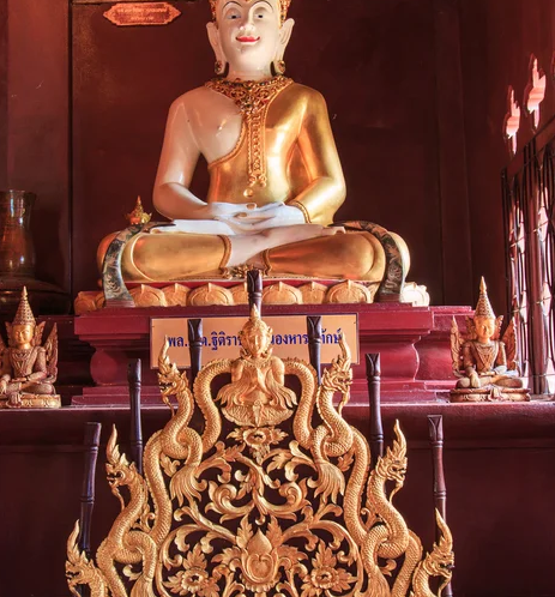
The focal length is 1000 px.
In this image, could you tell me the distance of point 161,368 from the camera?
198cm

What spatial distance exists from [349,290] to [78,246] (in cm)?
212

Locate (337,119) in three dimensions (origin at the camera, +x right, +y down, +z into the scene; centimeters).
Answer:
(32, -95, 525)

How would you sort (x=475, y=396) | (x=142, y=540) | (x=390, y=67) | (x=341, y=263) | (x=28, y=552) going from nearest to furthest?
1. (x=142, y=540)
2. (x=28, y=552)
3. (x=475, y=396)
4. (x=341, y=263)
5. (x=390, y=67)

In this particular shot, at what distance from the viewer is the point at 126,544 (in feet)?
6.35

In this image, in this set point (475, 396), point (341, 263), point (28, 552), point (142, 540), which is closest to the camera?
point (142, 540)

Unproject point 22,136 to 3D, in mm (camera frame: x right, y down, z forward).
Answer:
(-1290, -821, 5008)

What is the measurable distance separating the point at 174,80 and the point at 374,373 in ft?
11.8

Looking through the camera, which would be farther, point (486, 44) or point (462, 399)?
point (486, 44)

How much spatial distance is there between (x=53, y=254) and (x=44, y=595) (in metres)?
2.80

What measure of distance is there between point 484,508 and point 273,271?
1482 millimetres

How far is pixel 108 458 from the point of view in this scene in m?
1.96

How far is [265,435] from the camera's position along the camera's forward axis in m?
1.93

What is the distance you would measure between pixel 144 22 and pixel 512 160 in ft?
6.90

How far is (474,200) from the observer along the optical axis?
200 inches

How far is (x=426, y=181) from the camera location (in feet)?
17.1

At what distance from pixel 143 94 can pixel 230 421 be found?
3.61 metres

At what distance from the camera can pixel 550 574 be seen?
246 centimetres

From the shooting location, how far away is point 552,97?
12.6 feet

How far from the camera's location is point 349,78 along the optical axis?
5.26 meters

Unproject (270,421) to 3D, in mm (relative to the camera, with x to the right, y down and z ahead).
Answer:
(-14, 238, 1938)

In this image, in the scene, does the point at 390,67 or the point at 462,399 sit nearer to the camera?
the point at 462,399

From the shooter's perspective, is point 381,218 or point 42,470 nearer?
point 42,470
